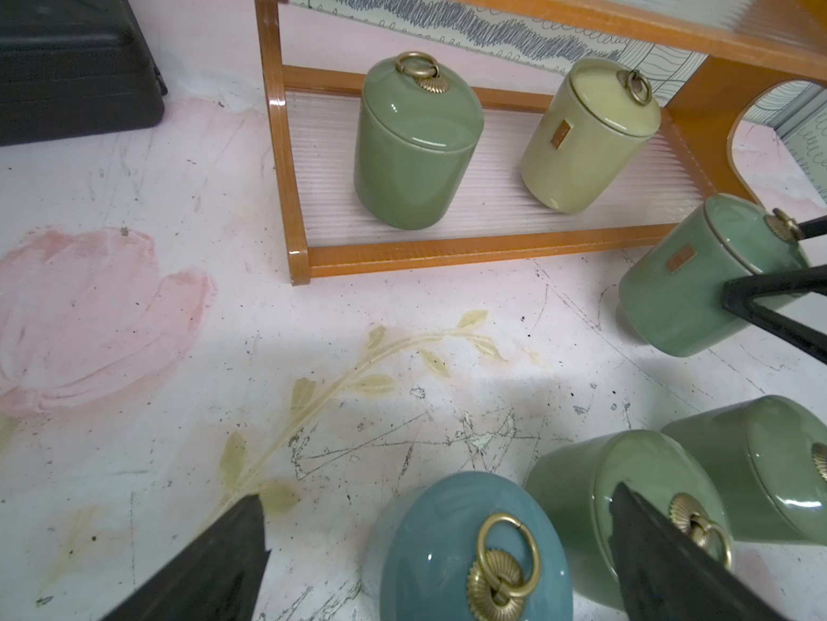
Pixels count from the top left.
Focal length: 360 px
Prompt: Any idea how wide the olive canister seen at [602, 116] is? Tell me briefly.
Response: The real-world width of the olive canister seen at [602, 116] is close to 7.3 cm.

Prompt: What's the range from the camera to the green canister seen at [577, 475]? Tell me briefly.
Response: Along the camera's viewing axis, the green canister seen at [577, 475] is 18.2 cm out.

